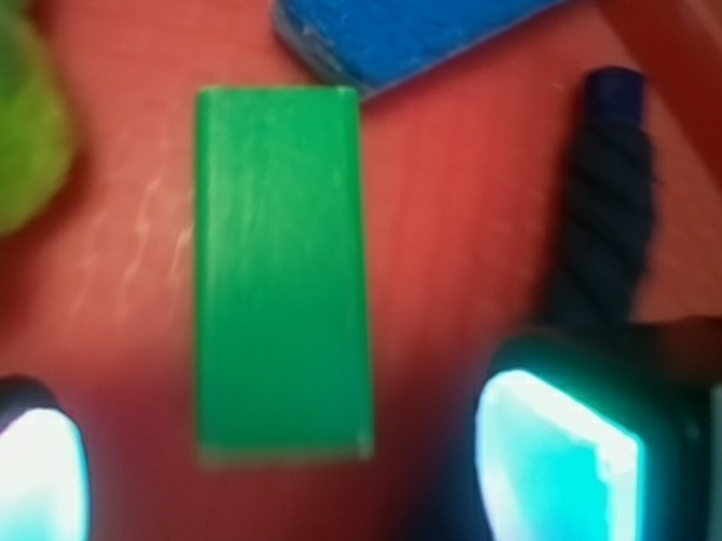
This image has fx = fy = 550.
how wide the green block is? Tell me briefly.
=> Around 2.8 cm across.
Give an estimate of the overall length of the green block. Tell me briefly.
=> 6.2 cm, roughly.
